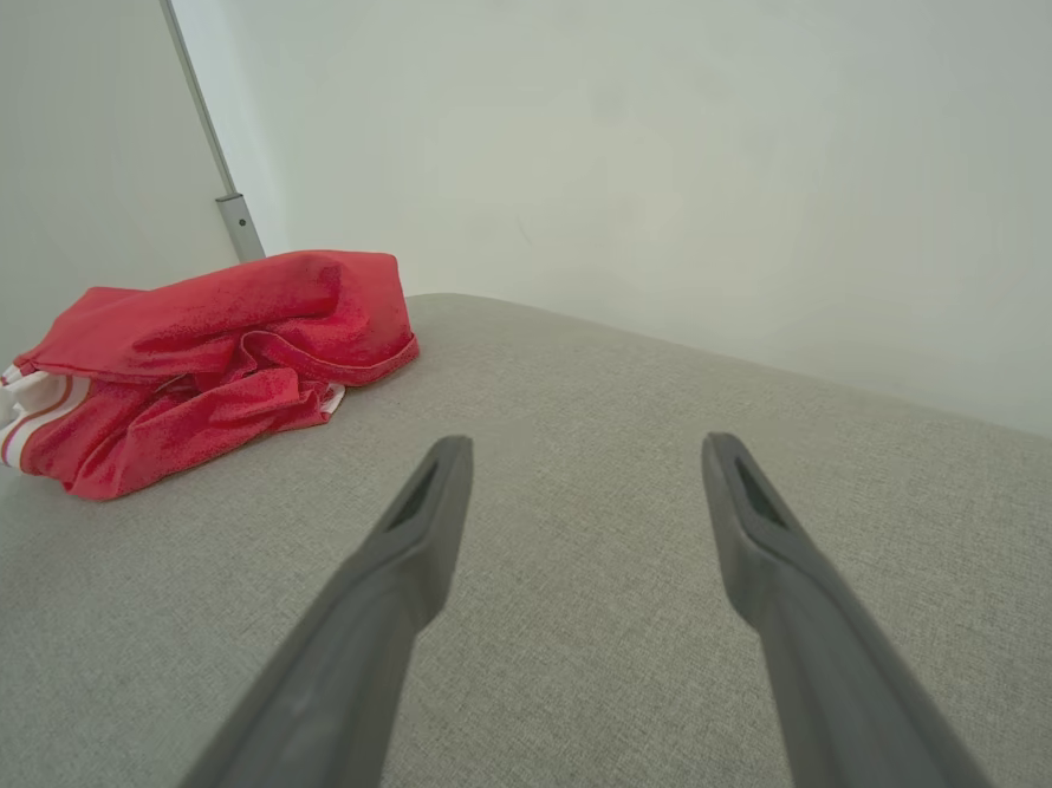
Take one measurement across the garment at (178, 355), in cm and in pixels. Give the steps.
Actual span ≈ 11.1 cm
Edge pixels: (155, 289), (214, 456)
Apparent span = √((214 - 155)² + (456 - 289)²) = 177 px
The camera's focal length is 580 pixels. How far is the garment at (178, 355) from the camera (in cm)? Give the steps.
Distance from the camera = focal length · actual span / apparent span = 580 · 11.1 / 177 = 36.4 cm
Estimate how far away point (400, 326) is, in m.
0.430
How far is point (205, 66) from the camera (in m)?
0.917
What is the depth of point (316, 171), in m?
0.903
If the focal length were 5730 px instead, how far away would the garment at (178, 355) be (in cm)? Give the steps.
Distance from the camera = focal length · actual span / apparent span = 5730 · 11.1 / 177 = 359.3 cm
